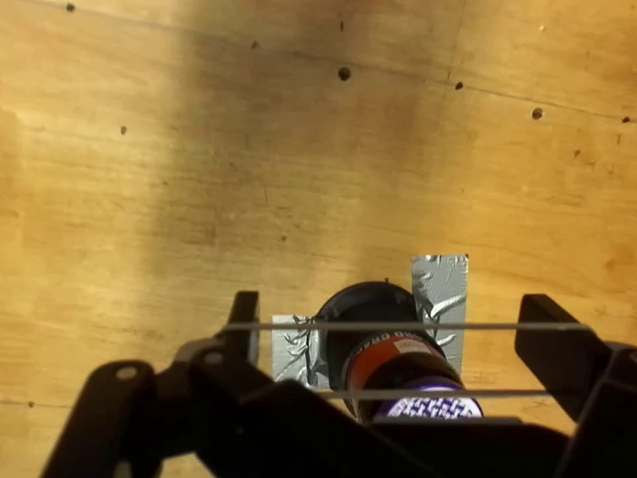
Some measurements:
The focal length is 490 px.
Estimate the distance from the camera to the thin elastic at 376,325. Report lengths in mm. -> 346
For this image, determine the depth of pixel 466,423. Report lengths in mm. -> 97
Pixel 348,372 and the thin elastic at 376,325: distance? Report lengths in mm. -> 38
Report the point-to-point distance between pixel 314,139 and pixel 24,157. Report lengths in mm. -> 207
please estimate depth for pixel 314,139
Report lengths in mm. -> 365
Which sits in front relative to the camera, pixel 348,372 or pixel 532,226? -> pixel 348,372
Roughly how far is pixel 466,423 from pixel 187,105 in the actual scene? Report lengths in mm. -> 308
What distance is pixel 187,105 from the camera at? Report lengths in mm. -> 346
